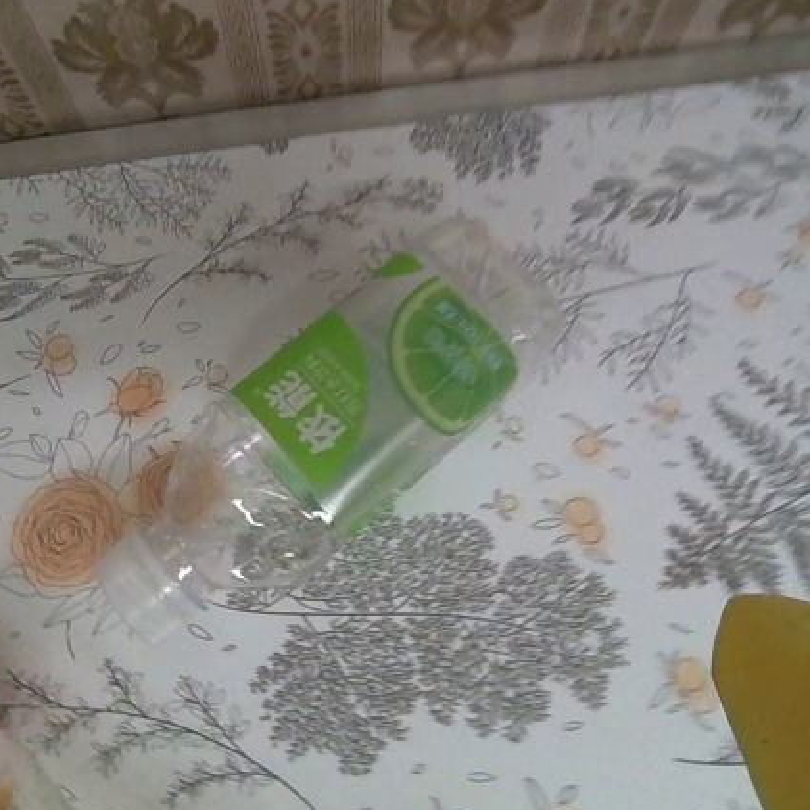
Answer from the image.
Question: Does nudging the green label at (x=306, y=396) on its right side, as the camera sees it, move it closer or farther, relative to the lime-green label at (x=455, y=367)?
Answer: Farther

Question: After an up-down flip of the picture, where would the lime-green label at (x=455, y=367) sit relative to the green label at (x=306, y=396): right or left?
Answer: Right

